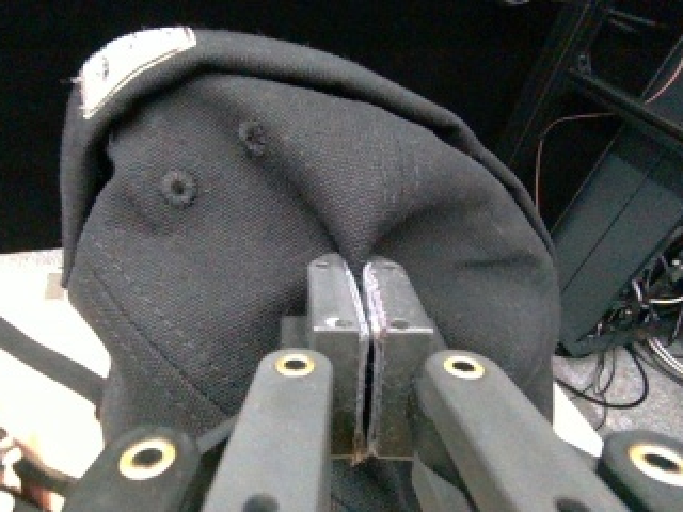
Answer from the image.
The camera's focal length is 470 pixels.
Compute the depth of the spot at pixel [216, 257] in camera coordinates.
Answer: around 110 mm
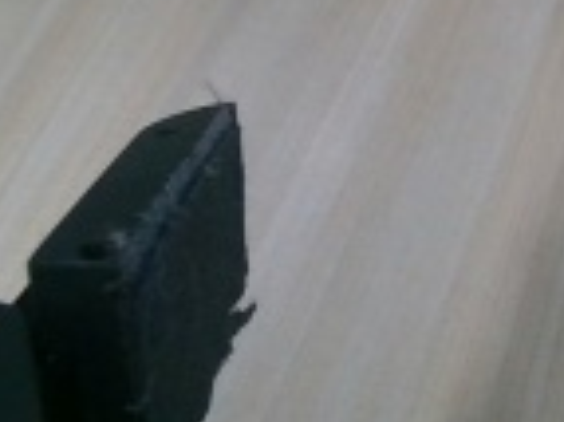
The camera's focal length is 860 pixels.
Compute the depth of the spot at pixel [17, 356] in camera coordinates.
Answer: around 71 mm
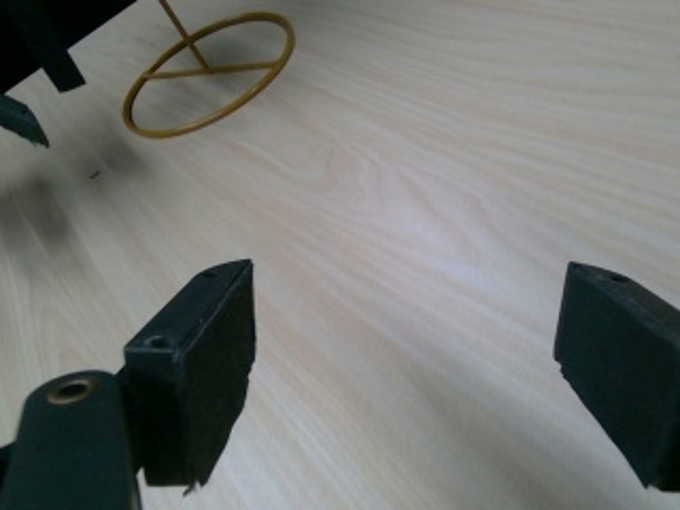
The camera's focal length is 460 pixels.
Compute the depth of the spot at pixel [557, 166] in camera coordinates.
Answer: around 208 mm
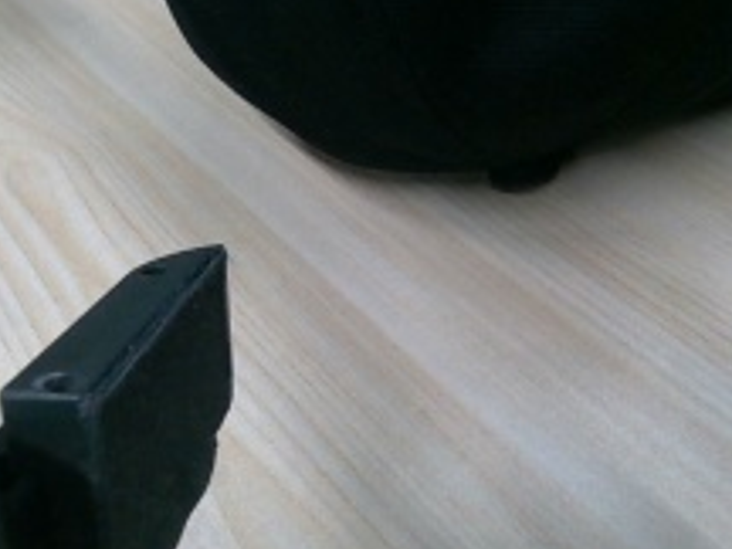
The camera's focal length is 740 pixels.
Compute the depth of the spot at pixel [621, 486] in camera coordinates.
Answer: around 126 mm
